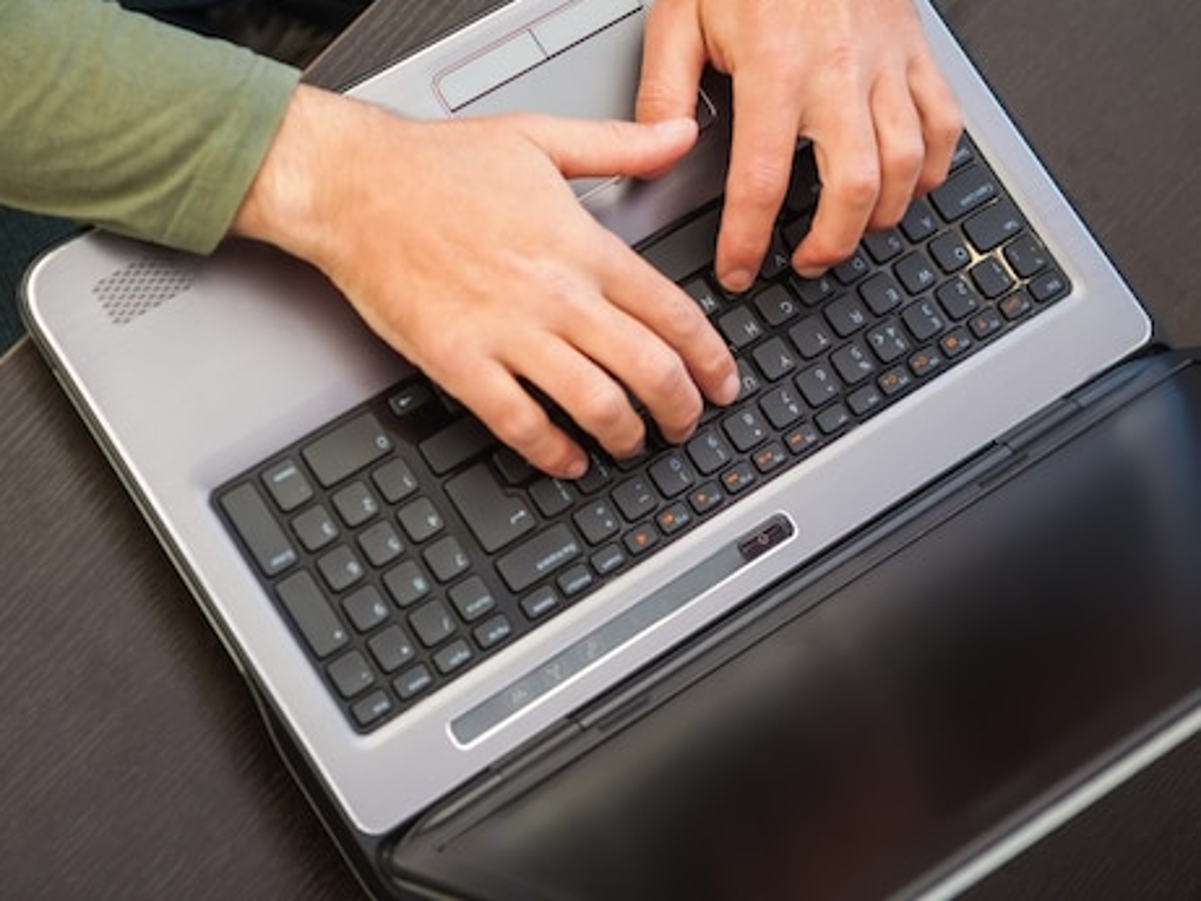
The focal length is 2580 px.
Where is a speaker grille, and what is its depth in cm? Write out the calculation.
Pixel: (144, 287)
Opposite edges: (100, 303), (191, 266)
Apparent span = sqrt((191 - 100)^2 + (303 - 266)^2) = 98 px
Physical span: about 4.0 cm
Distance = focal length * physical span / apparent span = 2580 * 4.0 / 98 = 105.3 cm
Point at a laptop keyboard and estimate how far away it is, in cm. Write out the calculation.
Pixel: (537, 542)
Opposite edges: (287, 613), (1038, 238)
Apparent span = sqrt((1038 - 287)^2 + (613 - 238)^2) = 839 px
Physical span: about 34.3 cm
Distance = focal length * physical span / apparent span = 2580 * 34.3 / 839 = 105.5 cm
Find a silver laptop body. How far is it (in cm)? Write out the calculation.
Pixel: (313, 360)
Opposite edges: (126, 477), (1103, 259)
Apparent span = sqrt((1103 - 126)^2 + (477 - 259)^2) = 1001 px
Physical span: about 41.0 cm
Distance = focal length * physical span / apparent span = 2580 * 41.0 / 1001 = 105.7 cm
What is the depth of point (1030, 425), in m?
1.086
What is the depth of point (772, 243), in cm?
109.6
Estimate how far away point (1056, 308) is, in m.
1.098
